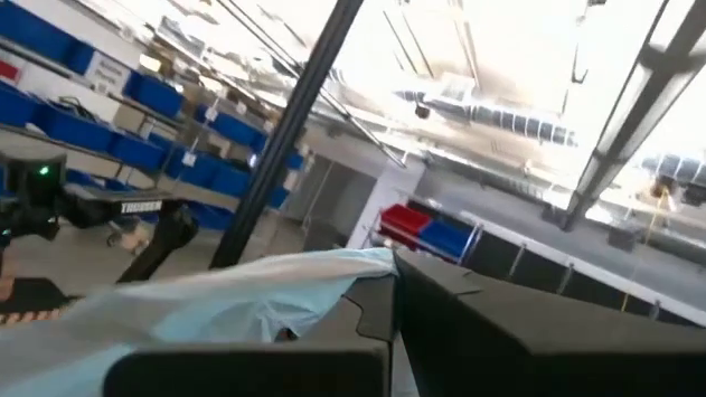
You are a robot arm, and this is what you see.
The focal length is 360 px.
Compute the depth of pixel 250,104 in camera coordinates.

Maybe 386.6cm.

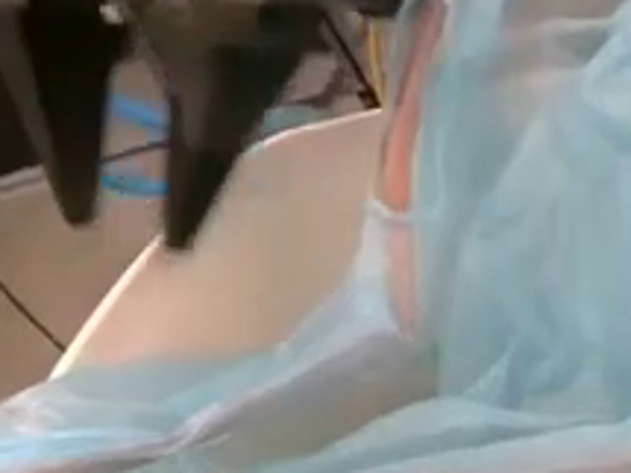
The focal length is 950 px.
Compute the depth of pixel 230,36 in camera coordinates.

Maybe 26.9cm.

